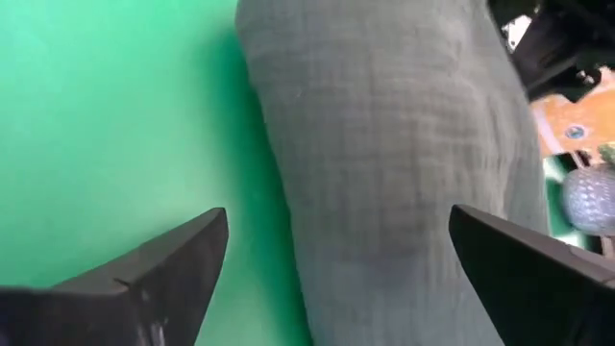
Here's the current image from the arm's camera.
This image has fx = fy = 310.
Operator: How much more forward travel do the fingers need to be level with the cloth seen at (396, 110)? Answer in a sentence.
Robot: Along the gripper's pointing direction, the cloth seen at (396, 110) lies ahead of the fingertips by 1.8 cm.
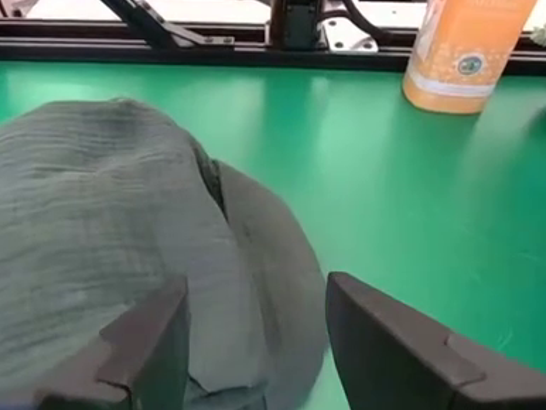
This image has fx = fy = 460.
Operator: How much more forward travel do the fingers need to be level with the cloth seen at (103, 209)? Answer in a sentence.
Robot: Along the gripper's pointing direction, the cloth seen at (103, 209) lies ahead of the fingertips by 13.4 cm.
